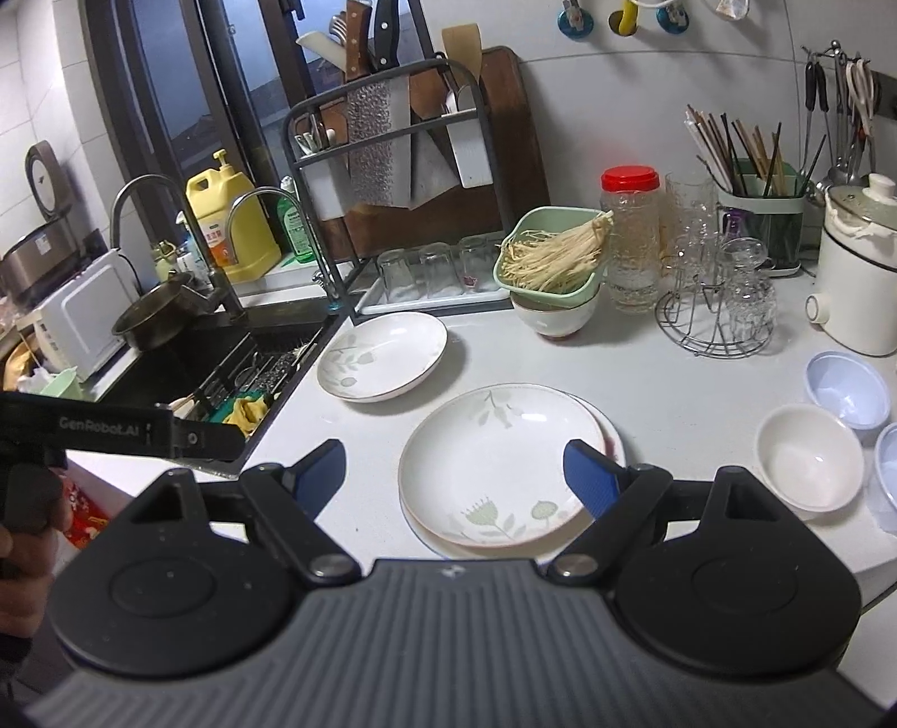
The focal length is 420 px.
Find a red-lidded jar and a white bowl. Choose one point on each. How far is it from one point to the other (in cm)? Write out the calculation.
Red-lidded jar: at (630, 190), depth ≈ 53.6 cm
White bowl: at (553, 322), depth ≈ 49.3 cm
Difference across the image ≈ 24.0 cm
Depth difference = 53.6 - 49.3 = 4.3 cm
Distance = sqrt(difference across the image^2 + depth difference^2) = sqrt(24.0^2 + 4.3^2) = 24.4 cm
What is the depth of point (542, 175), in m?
0.589
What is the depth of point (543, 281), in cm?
49.2
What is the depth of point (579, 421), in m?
0.382
